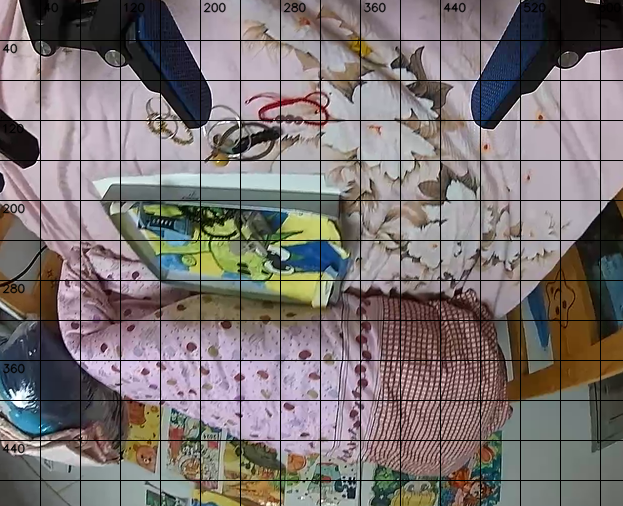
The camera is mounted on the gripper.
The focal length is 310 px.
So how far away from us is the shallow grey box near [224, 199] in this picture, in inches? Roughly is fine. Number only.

14

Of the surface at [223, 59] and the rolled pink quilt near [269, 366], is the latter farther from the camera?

Yes

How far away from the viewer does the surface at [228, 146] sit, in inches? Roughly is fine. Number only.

12

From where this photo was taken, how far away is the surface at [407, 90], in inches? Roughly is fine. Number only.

8

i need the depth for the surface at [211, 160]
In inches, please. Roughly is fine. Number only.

13

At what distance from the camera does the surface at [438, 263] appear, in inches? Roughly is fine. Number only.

18

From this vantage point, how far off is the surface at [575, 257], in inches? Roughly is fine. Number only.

14

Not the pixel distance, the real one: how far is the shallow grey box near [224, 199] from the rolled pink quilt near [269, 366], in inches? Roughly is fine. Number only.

11

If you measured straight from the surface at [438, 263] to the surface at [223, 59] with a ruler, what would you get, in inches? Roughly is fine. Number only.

16

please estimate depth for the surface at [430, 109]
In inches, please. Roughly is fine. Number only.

8

